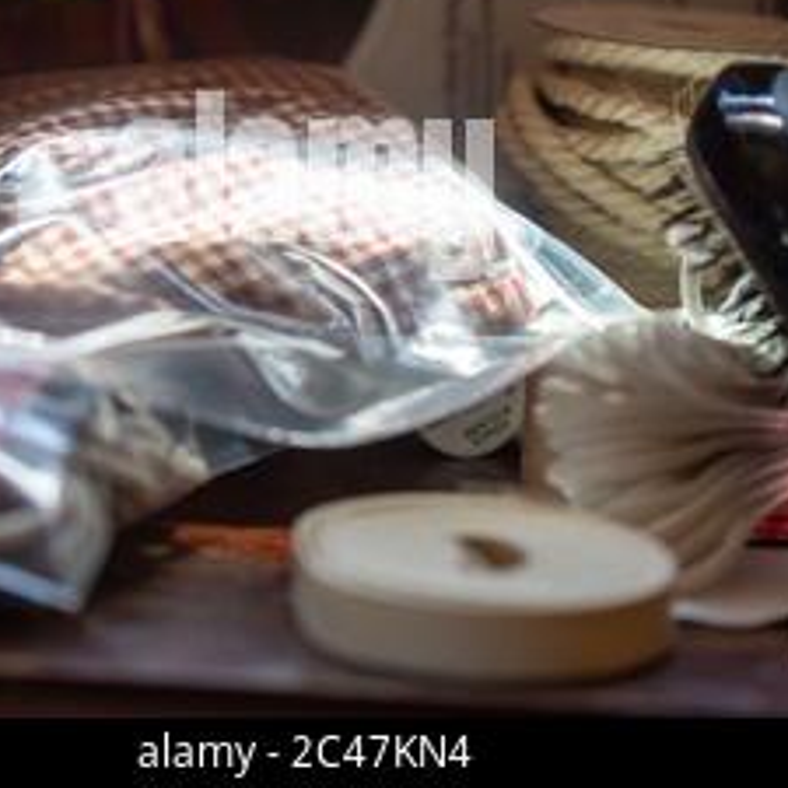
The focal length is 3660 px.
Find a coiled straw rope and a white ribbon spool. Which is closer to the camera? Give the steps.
Coiled straw rope: at (628, 124), depth ~ 91.1 cm
White ribbon spool: at (481, 590), depth ~ 72.0 cm
Depths: 72.0 < 91.1
Closer to the camera: white ribbon spool
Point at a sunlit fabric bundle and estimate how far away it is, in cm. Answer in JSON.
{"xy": [218, 204], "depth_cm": 84.7}
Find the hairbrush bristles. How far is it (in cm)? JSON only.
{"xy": [772, 348], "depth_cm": 81.4}
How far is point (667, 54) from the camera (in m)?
0.918
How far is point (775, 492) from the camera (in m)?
0.803
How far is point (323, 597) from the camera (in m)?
0.726
